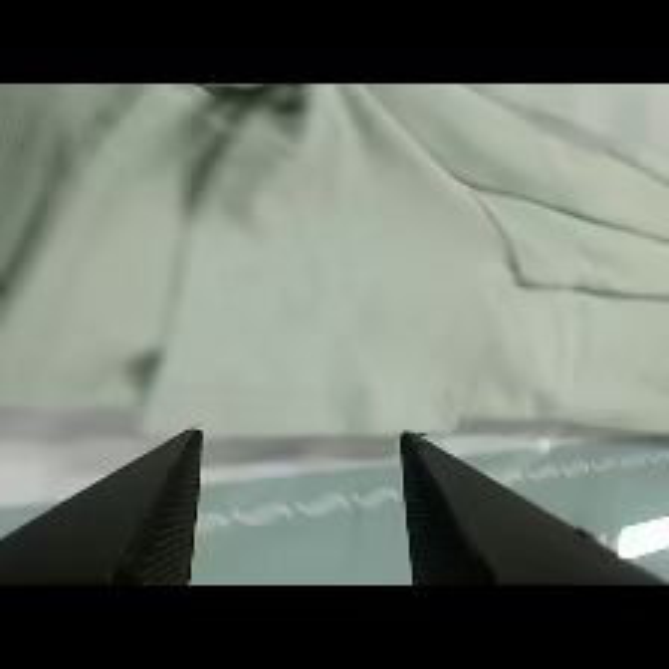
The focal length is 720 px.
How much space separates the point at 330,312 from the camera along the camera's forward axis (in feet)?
1.122

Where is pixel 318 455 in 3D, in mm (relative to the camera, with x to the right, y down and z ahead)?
(3, 54, 352)

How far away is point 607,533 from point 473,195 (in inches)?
10.93

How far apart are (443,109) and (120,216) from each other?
174 mm

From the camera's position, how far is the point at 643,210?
47.2 centimetres

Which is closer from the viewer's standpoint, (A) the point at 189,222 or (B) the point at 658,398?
(A) the point at 189,222

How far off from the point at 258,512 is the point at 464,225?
0.600ft

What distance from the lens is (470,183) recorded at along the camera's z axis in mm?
379

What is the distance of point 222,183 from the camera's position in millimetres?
301

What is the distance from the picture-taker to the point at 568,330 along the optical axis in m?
0.447

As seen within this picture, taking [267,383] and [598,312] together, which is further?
[598,312]

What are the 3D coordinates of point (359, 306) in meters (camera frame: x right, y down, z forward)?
(0.023, -0.020, 0.351)

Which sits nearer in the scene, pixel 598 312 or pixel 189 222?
pixel 189 222

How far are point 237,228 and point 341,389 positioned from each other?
97 millimetres

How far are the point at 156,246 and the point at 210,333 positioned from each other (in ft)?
0.143

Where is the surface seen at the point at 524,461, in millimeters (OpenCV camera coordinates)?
(131, 72, 444)

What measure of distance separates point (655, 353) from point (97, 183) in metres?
0.406

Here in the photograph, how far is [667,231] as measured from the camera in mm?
490

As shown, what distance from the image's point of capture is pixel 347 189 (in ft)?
1.101

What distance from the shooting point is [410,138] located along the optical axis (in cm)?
35.2

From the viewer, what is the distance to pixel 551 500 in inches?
18.32
